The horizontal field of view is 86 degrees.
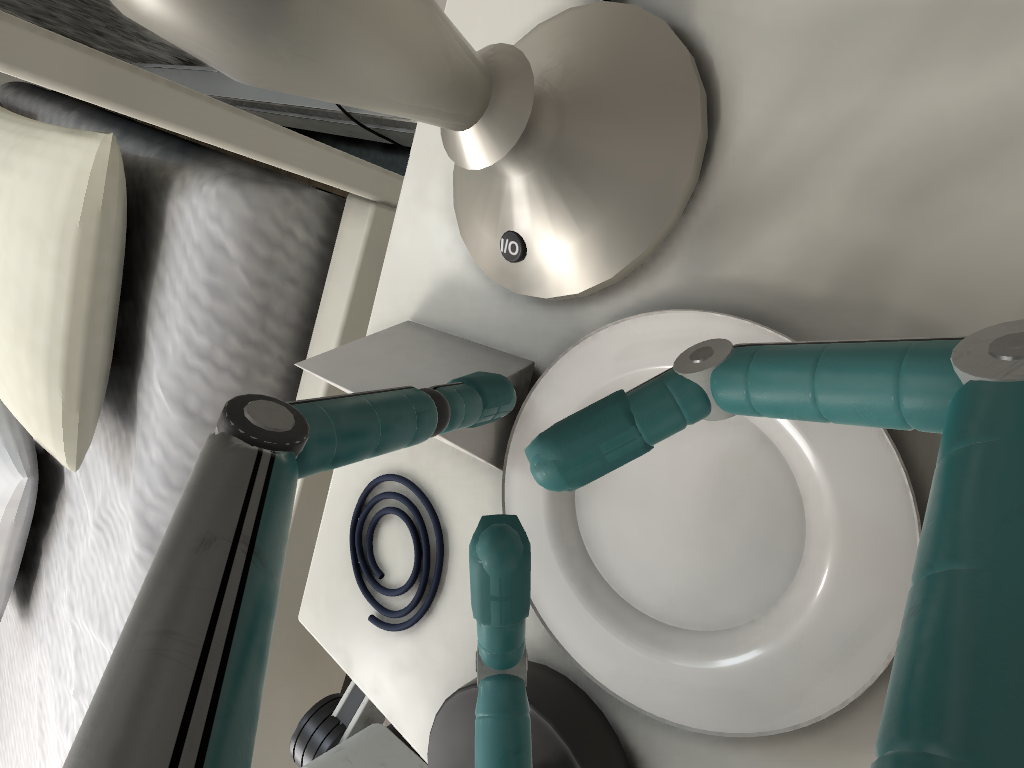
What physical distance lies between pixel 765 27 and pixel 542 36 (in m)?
0.089

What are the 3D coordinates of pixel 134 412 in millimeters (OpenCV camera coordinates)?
(-541, 41, 786)

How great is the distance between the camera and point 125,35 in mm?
1072

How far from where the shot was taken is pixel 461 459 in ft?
0.921

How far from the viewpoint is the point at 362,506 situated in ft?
1.069

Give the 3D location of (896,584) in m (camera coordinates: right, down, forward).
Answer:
(0.111, 0.058, 0.159)

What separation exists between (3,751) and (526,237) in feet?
5.682

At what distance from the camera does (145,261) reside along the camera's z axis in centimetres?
75.8

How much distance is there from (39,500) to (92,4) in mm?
898

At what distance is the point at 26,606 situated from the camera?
110.4 cm

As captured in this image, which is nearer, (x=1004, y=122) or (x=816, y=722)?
(x=1004, y=122)

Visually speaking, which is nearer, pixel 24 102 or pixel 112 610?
pixel 112 610

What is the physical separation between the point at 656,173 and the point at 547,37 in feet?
0.269

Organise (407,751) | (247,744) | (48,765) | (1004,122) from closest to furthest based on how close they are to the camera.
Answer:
(247,744) → (1004,122) → (407,751) → (48,765)

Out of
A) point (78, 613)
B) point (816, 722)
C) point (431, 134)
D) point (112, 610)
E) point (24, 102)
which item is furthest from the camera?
point (24, 102)

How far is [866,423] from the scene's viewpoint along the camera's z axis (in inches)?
3.53

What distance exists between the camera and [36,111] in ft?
3.688

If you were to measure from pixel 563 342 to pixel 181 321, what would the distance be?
643 millimetres

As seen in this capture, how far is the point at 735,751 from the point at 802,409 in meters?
0.168

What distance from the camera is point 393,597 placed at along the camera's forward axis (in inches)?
12.23

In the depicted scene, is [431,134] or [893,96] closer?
[893,96]

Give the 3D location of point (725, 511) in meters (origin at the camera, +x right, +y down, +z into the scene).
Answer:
(0.077, 0.046, 0.198)

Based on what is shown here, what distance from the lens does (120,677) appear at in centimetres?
5.2
